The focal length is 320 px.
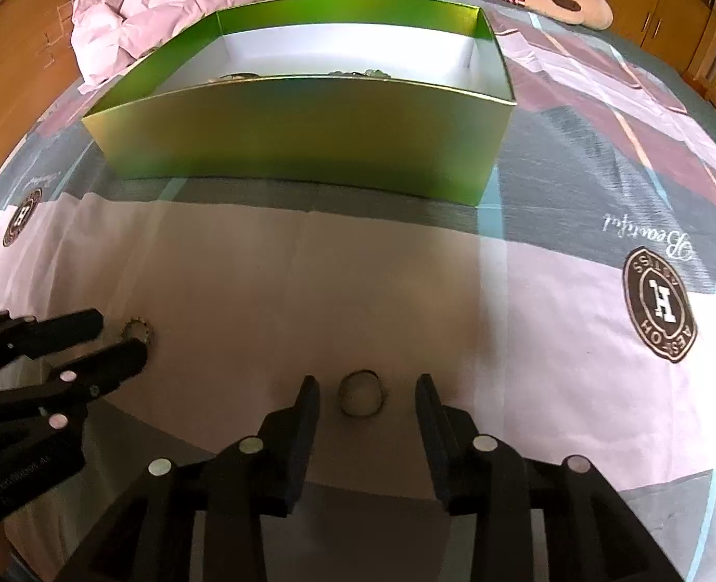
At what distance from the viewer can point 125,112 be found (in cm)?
13.7

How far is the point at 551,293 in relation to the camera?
146 mm

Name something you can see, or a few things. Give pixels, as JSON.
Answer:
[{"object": "plain dark ring", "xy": [362, 393]}]

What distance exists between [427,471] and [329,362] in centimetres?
6.3

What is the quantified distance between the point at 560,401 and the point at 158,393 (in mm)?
194

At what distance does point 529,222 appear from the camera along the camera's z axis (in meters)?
0.166

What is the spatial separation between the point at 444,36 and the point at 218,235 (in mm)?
269

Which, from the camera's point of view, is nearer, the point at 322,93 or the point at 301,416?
the point at 301,416

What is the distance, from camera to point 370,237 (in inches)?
6.44

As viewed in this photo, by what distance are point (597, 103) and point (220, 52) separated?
0.430 m

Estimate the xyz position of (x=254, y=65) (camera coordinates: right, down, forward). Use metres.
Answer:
(-0.112, -0.241, 0.268)

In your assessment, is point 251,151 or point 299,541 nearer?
point 299,541

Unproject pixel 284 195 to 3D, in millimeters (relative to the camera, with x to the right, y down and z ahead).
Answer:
(-43, -56, 179)

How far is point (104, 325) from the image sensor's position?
14.7 cm

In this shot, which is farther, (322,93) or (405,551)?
(322,93)

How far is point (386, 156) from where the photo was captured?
15.2 centimetres

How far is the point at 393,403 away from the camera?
5.02 inches

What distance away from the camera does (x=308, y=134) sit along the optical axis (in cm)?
14.7
